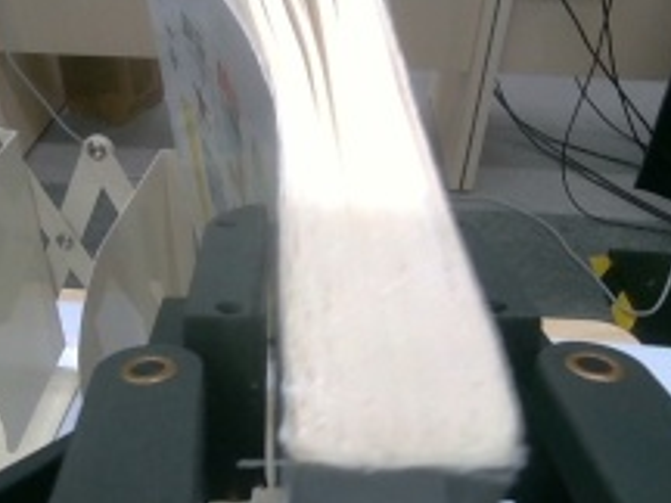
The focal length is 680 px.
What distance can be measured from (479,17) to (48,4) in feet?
3.14

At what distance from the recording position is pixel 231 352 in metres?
0.07

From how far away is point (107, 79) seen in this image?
1.84 meters

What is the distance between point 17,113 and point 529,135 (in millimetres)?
1431

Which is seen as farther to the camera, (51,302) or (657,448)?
(51,302)

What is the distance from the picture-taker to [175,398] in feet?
0.21

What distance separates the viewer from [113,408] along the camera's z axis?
0.06m

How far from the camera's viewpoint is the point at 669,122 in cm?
134.8

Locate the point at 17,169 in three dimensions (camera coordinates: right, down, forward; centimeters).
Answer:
(-14.2, -3.7, 28.9)

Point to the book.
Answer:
(377, 228)

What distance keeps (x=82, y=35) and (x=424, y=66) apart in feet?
2.59

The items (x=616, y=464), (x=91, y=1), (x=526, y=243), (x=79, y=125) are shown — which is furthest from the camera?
(x=79, y=125)

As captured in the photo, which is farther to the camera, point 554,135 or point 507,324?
point 554,135

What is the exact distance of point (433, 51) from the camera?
1527mm

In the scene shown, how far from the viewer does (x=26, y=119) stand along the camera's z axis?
1.72m

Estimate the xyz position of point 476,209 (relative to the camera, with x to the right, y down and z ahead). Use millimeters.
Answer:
(345, -105, 1707)

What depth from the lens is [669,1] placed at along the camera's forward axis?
143.0cm

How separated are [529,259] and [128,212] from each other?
4.607 ft
